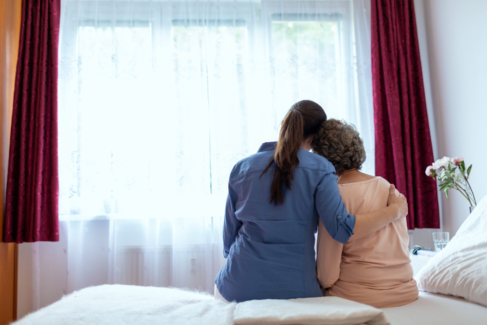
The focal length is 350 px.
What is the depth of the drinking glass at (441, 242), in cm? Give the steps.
Edges: (438, 231), (438, 251)
Physical size ≈ 11.7 cm
Size in pixels = 251 - 231 = 20 px
Distance from the camera = focal length * physical size / size in pixels = 350 * 11.7 / 20 = 204.7 cm
